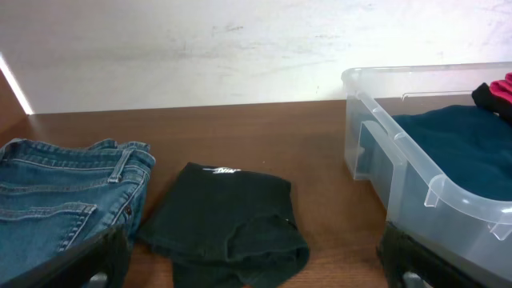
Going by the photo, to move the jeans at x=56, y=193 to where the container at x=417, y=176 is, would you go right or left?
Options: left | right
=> right
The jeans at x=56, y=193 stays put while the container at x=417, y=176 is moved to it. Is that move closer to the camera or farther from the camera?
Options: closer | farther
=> farther
